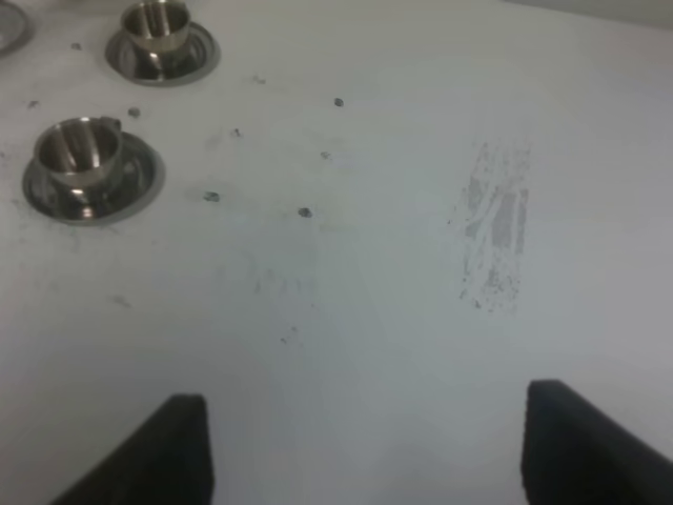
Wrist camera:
* **depth margin point column 442, row 94 over point column 651, row 430 (inches):** 15.8
* **point column 285, row 87 camera depth (inches):** 19.7
* **point column 145, row 361 range from camera (inches):** 13.8
* **distance point column 442, row 94 to point column 599, row 472 (inches):** 17.0
